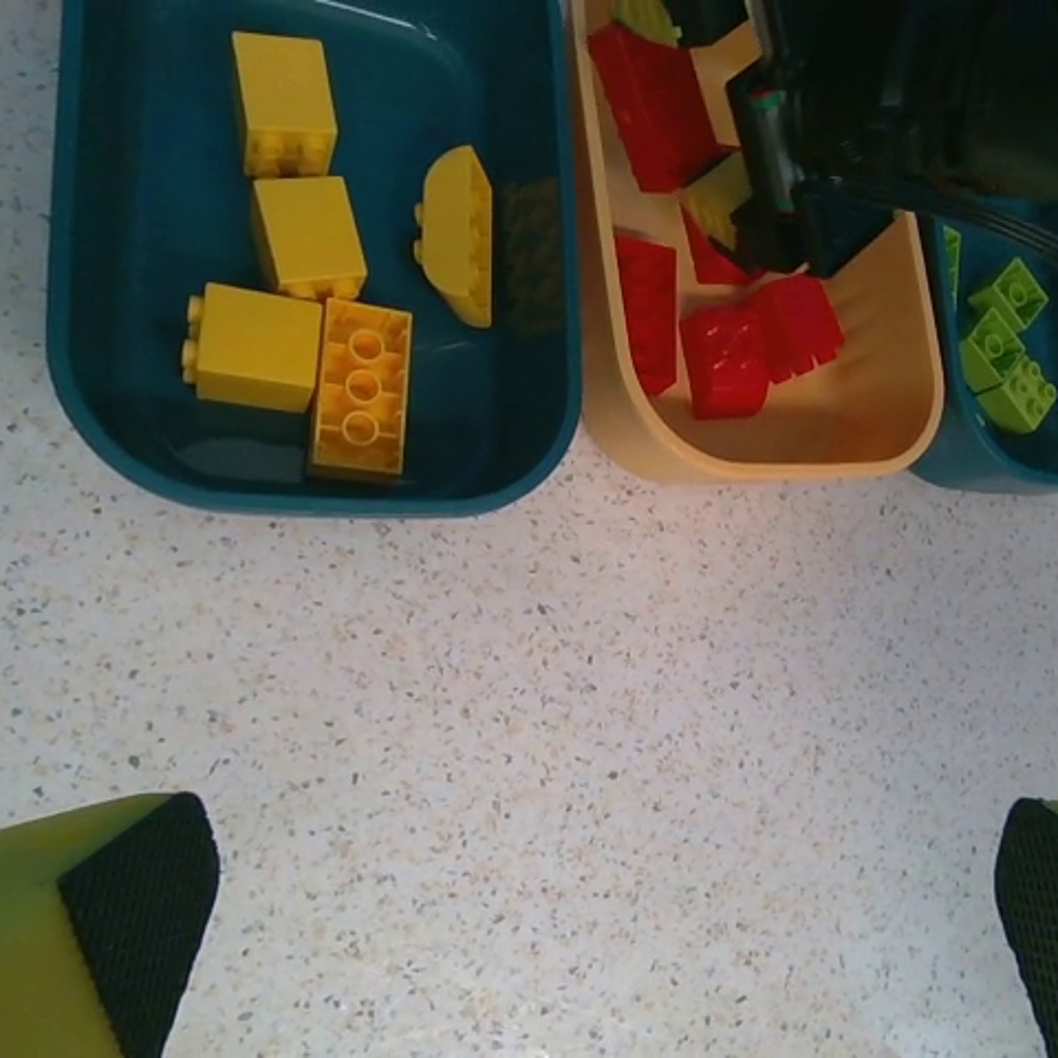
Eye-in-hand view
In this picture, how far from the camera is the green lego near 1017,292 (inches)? 19 in.
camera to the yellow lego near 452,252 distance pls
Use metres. 0.33 m.
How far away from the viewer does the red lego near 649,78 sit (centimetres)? 34 cm.
